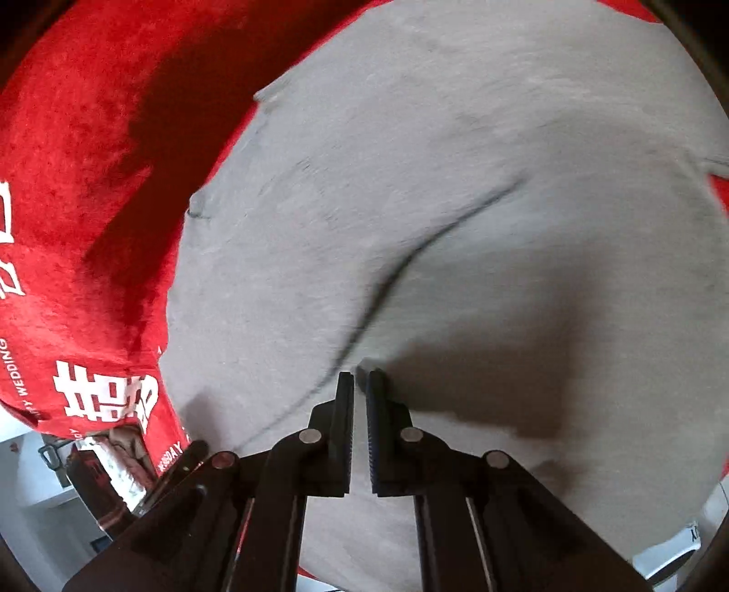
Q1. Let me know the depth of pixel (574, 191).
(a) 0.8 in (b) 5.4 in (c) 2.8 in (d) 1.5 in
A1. c

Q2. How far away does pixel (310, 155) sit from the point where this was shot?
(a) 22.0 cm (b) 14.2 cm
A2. b

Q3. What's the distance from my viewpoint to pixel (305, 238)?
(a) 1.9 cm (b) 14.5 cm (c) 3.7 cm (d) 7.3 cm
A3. b

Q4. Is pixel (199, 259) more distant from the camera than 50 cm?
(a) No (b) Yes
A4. a

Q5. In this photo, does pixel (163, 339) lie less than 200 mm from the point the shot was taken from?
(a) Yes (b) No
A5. b

